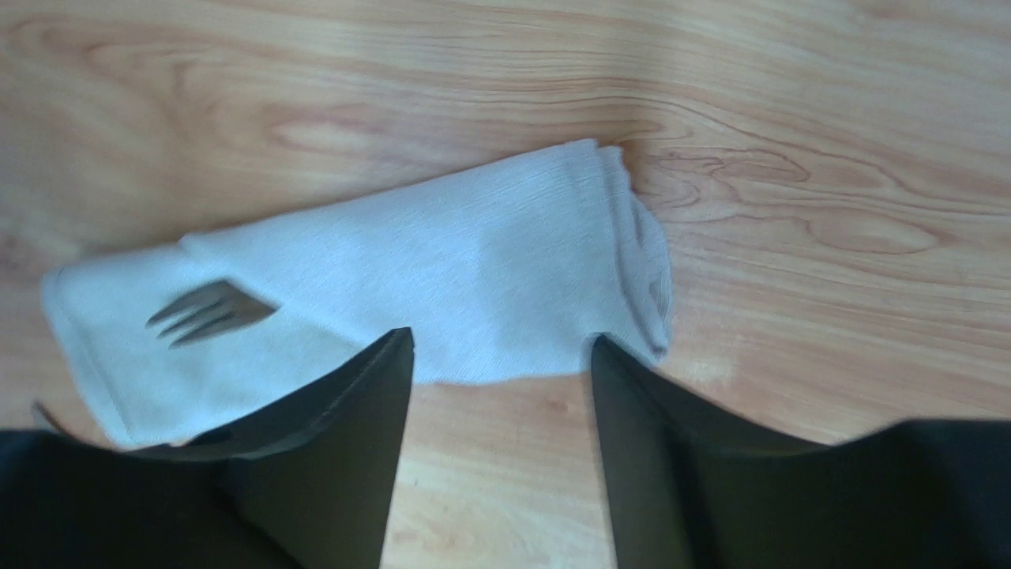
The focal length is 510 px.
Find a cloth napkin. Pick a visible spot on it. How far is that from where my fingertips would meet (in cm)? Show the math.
Where the fingertips would meet: at (497, 341), depth ≈ 14.9 cm
Cloth napkin: at (503, 255), depth ≈ 18.4 cm
Forward = object depth − fingertip depth = 18.4 − 14.9 = 3.5 cm
Right of the fingertips ≈ 0.2 cm
Down from the fingertips ≈ -2.7 cm
Total distance = √(forward² + right² + down²) = √(3.5² + 0.2² + (-2.7)²) = 4.4 cm
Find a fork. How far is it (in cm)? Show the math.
Position in the image: (219, 309)
Opposite edges: (202, 286), (217, 334)
Apparent size = √((217 − 202)² + (334 − 286)²) = 50 px
Actual size ≈ 2.3 cm
Distance = focal length × actual size / apparent size = 510 × 2.3 / 50 = 23.5 cm
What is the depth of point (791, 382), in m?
0.206
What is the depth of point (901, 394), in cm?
20.0
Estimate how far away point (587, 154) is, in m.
0.174
